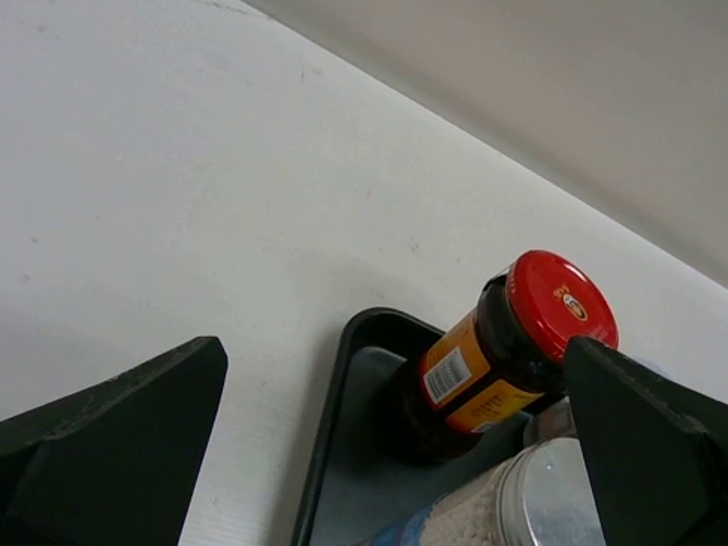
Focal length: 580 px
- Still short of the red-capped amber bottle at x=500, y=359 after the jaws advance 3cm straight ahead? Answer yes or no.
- yes
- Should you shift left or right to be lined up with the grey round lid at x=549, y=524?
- right
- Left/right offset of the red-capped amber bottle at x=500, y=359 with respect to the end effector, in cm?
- right: 5cm
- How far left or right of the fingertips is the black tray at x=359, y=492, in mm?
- left: 23mm
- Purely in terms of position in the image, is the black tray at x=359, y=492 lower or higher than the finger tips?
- lower
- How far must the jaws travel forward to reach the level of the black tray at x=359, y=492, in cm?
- about 3cm
